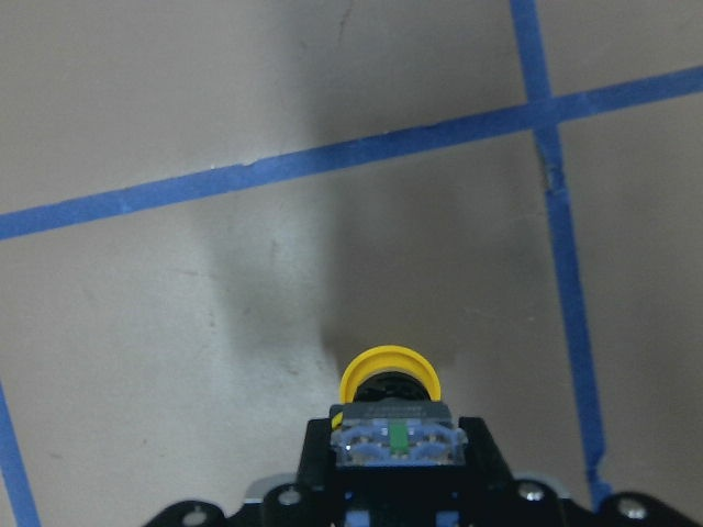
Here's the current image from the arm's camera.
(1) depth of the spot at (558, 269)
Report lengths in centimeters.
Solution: 21.1
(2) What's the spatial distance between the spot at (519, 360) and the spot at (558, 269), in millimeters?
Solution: 41
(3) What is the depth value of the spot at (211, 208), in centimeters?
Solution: 20.5
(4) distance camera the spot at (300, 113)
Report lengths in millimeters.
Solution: 202
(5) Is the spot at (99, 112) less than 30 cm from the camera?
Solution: Yes.
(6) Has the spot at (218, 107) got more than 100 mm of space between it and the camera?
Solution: Yes.
